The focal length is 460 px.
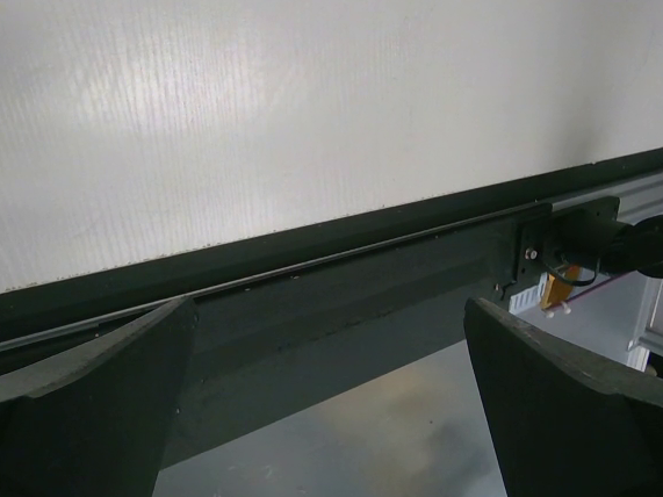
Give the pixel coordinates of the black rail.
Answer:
[366, 279]

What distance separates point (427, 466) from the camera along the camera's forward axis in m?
0.54

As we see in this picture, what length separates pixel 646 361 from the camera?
0.83 metres

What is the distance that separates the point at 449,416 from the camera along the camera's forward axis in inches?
20.82

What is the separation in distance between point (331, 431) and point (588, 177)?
0.43 m

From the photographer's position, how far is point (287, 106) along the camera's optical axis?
1.026ft

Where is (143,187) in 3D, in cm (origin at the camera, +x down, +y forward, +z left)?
(-3.7, 27.8, 11.5)

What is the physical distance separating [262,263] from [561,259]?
0.38 metres

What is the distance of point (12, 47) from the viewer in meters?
0.23

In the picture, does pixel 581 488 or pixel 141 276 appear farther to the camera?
pixel 141 276

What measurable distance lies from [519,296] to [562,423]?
19.12 inches

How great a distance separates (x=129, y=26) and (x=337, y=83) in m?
0.14

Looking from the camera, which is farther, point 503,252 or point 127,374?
point 503,252

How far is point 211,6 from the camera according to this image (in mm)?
268

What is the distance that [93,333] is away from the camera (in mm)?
290

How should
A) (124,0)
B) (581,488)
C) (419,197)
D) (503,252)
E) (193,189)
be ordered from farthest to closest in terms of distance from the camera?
(503,252) > (419,197) > (193,189) > (124,0) > (581,488)

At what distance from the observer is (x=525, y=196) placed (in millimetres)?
502

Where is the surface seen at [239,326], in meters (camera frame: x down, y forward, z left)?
(0.059, 0.342, 0.069)
